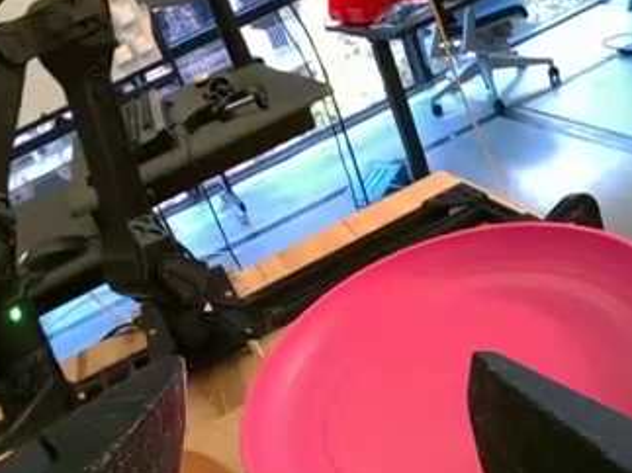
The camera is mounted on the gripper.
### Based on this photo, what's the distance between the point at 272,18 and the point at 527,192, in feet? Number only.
5.5

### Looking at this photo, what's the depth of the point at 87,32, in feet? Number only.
2.0

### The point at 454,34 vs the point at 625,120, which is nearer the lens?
point at 625,120

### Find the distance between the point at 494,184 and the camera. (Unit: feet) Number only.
9.0

